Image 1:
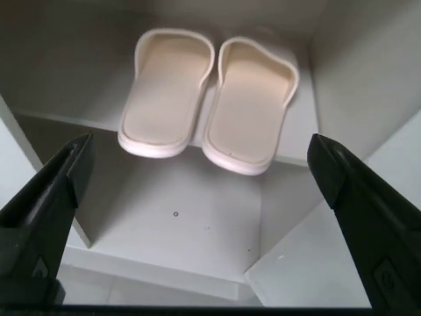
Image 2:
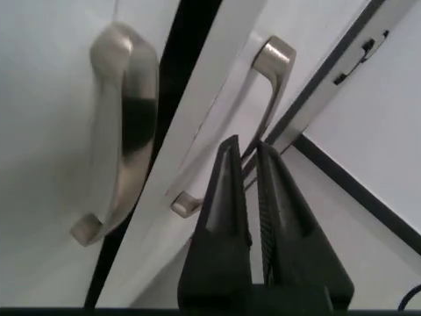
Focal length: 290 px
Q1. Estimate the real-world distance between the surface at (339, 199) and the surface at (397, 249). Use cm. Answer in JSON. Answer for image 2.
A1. {"estimate_cm": 22.3}

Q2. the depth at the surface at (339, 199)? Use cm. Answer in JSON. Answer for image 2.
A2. {"estimate_cm": 85.3}

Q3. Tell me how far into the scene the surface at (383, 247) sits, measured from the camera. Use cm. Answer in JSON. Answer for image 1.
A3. {"estimate_cm": 8.4}

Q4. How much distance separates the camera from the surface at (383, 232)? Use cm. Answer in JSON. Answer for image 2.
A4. {"estimate_cm": 83.7}

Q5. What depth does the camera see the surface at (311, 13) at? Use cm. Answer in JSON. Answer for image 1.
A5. {"estimate_cm": 35.9}

